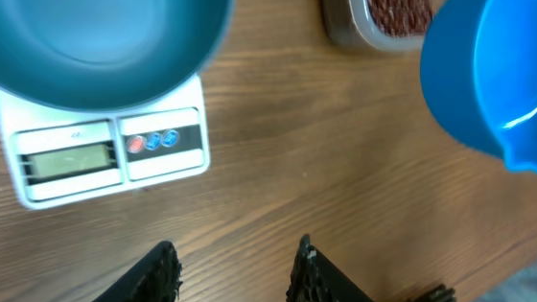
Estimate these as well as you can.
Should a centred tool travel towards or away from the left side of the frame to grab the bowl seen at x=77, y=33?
Towards.
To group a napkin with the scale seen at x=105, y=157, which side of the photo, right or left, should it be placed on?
Left.
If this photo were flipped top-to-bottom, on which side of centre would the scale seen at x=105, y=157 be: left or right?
Left.
